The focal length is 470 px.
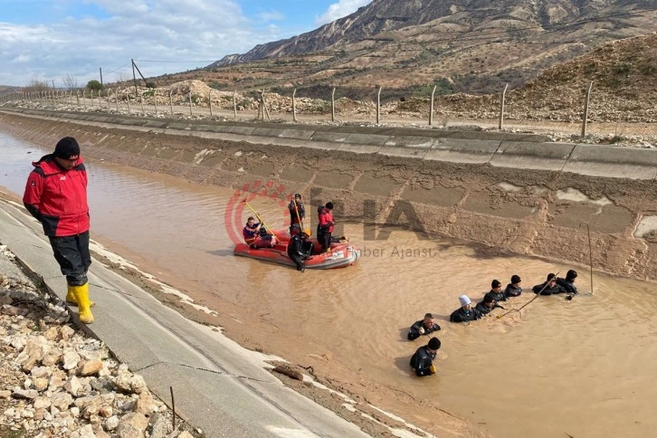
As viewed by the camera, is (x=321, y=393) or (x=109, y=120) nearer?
(x=321, y=393)

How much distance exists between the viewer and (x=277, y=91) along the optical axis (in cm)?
5778

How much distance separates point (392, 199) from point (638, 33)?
57.2 meters

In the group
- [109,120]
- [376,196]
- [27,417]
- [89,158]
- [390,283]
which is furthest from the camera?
[109,120]

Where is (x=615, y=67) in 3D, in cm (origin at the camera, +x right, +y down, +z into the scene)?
(1266, -668, 2052)

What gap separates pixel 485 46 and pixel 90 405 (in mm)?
65498

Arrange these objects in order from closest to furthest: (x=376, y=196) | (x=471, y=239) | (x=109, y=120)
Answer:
(x=471, y=239) → (x=376, y=196) → (x=109, y=120)

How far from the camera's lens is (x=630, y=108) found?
17.4 meters

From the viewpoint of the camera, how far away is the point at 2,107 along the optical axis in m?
79.7

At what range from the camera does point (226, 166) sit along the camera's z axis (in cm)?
2144

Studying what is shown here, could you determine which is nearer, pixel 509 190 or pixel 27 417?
pixel 27 417

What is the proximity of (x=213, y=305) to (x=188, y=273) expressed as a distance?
2.39m

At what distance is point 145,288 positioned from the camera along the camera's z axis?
26.8ft

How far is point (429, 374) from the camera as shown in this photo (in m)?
6.79

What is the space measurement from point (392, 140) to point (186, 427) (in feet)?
47.9

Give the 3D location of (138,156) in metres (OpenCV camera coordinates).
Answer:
(-11.33, -3.74, 27.69)

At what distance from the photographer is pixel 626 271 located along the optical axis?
31.9ft

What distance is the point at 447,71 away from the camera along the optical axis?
5372cm

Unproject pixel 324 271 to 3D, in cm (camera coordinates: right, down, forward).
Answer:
(-10, 123, 1096)

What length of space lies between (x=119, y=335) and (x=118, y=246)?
8713mm

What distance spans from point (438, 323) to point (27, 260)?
6.62 meters

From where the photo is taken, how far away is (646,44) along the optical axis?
2083cm

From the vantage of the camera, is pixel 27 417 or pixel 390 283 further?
pixel 390 283
